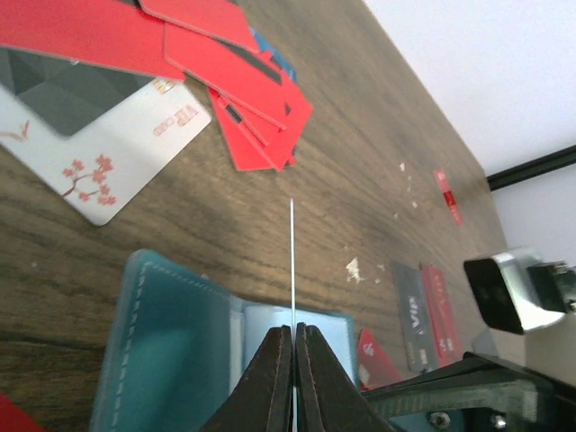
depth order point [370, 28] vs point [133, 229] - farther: point [370, 28]
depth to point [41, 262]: 4.1 inches
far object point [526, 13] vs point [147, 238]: point [526, 13]
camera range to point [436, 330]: 12.3 inches
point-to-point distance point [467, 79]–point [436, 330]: 20.1 inches
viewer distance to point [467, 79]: 24.9 inches
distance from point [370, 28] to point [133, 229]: 18.9 inches
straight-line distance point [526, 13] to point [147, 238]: 25.6 inches
